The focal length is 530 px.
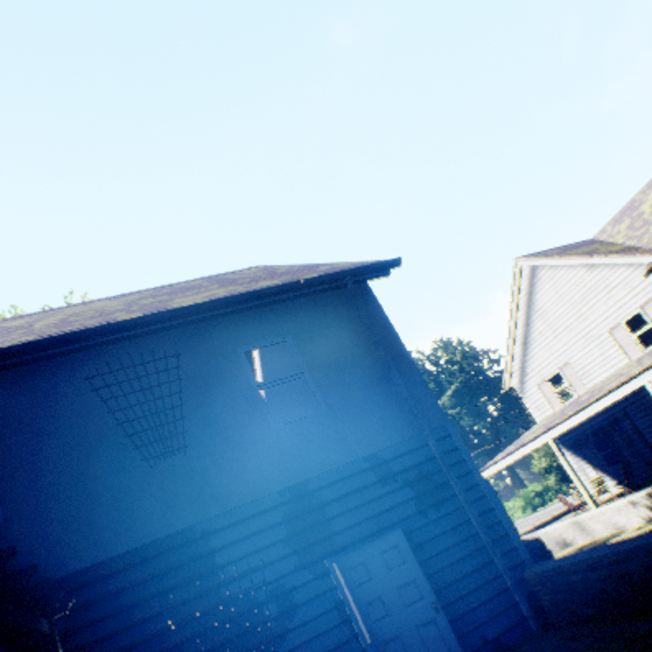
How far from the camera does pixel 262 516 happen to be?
7.63 meters

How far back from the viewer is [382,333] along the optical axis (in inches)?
401

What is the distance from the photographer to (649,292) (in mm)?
21125

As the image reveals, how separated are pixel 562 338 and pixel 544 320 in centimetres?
124

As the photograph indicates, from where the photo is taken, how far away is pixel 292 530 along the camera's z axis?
300 inches

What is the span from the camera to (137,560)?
6.84 metres

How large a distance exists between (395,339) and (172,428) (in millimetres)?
4519

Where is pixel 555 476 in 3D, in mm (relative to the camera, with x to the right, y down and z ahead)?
(18379, 12284, 41860)

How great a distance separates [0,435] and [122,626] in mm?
3217

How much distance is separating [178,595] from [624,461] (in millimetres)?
20613

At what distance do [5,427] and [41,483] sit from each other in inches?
40.5

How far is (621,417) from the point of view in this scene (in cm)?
2314

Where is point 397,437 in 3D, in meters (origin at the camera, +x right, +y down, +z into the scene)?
(1.23, 1.96, 9.00)

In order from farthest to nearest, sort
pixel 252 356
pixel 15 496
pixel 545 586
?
pixel 252 356
pixel 545 586
pixel 15 496

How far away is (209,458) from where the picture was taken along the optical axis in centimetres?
791

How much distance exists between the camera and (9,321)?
42.2ft

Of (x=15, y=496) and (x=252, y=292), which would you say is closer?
(x=15, y=496)

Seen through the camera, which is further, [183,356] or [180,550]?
[183,356]

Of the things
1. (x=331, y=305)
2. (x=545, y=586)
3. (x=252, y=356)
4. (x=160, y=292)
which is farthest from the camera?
(x=252, y=356)

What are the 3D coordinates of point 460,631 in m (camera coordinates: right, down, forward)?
(1.98, 4.55, 7.44)

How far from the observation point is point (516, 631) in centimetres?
766

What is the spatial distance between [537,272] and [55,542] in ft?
78.0
